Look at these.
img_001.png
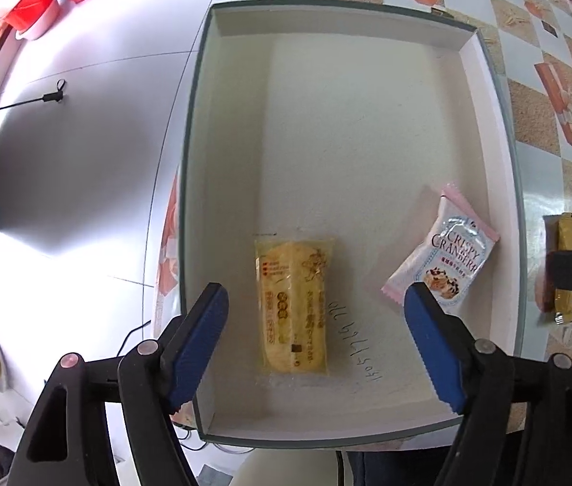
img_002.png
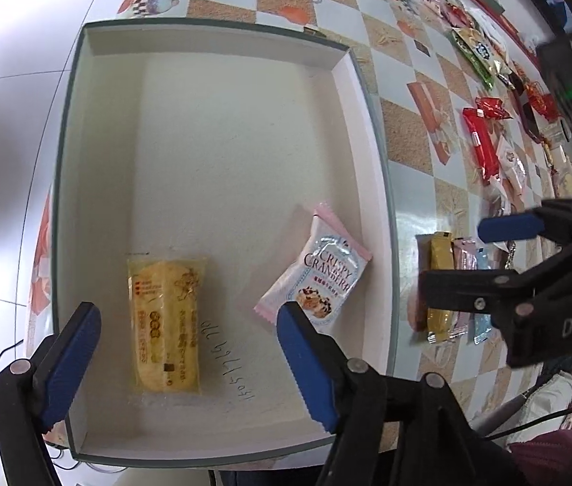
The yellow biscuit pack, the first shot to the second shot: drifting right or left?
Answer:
Left
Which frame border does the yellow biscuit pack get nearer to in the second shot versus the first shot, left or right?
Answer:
Left
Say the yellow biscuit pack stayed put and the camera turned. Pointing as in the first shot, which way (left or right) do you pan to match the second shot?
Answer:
Right
